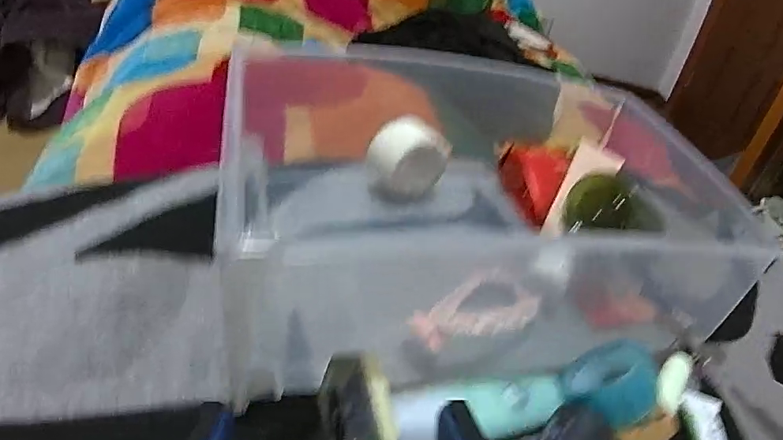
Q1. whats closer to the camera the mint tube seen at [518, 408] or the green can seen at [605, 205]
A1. The mint tube.

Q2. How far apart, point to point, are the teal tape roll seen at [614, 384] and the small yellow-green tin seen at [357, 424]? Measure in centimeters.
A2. 9.2 centimeters.

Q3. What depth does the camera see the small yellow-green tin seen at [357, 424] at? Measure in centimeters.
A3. 14.1 centimeters.

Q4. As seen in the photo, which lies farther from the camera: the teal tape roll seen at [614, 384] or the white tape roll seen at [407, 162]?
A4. The white tape roll.

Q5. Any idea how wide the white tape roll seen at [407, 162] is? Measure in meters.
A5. 0.044 meters.

